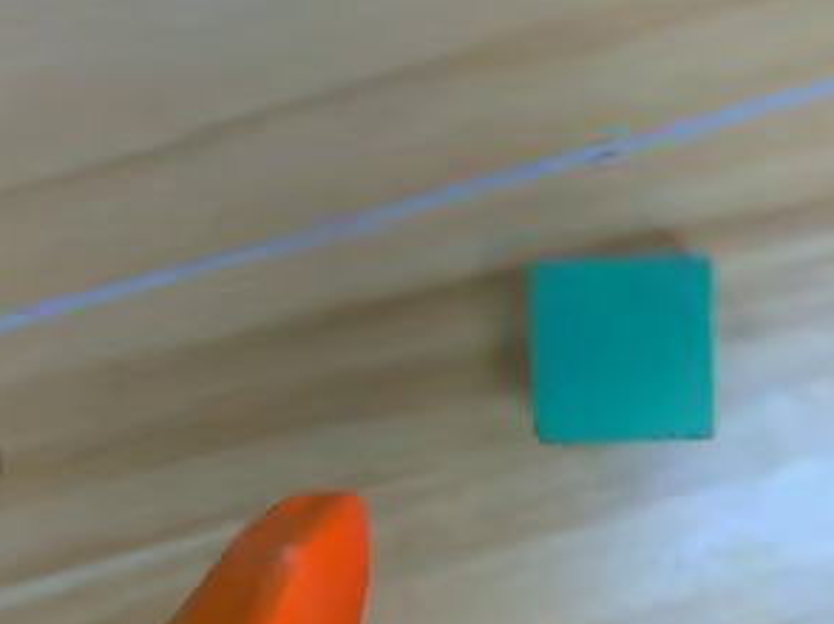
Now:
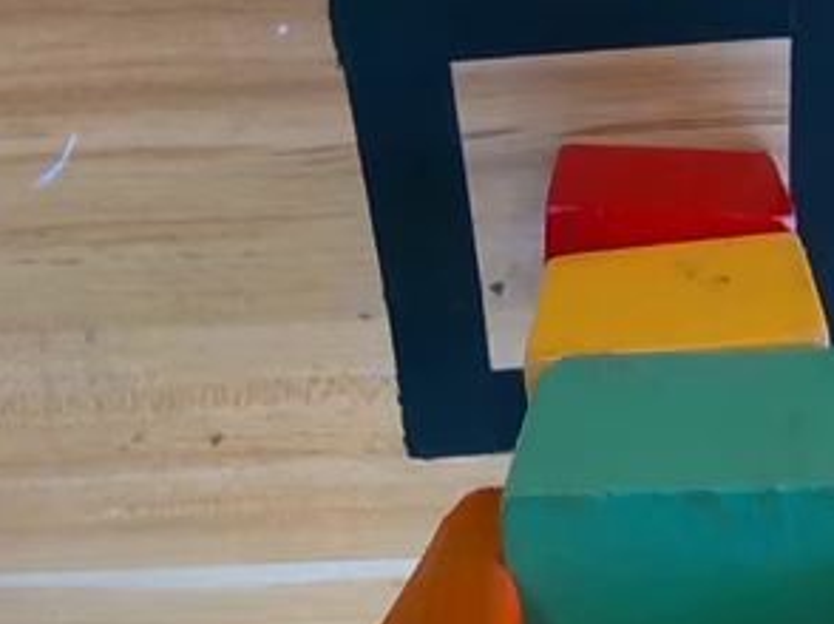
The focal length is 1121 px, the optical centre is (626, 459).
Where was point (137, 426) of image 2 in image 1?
out of view
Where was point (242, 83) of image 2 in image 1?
out of view
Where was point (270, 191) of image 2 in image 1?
out of view
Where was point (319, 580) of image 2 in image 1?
out of view
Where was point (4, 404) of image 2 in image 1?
out of view
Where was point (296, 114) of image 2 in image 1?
out of view
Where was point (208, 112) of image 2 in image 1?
out of view
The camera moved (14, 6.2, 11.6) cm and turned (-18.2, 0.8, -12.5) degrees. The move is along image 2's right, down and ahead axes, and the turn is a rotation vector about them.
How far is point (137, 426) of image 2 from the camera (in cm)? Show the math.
Match in image 1: out of view, so can't triangulate
Estimated depth ~ 24.3 cm
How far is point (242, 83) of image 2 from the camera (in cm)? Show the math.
Match in image 1: out of view, so can't triangulate
Estimated depth ~ 20.7 cm
